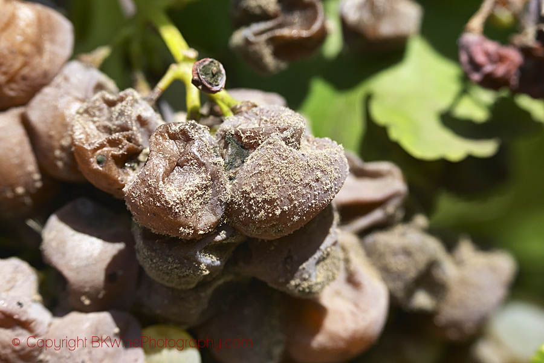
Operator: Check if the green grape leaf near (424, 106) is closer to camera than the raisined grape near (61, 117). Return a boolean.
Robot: false
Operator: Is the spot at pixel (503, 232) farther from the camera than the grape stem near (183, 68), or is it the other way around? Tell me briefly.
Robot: The more distant is the spot at pixel (503, 232).
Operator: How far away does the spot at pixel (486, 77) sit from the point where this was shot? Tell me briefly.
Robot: Close to 0.110 m.
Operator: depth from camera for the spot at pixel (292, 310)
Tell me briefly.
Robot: Looks like 0.100 m.
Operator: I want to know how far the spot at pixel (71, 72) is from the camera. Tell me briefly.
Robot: 0.097 m.
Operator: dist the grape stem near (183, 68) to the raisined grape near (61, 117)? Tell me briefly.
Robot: Just about 0.015 m.
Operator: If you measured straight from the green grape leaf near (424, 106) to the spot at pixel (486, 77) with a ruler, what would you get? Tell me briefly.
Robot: Straight line: 0.011 m.
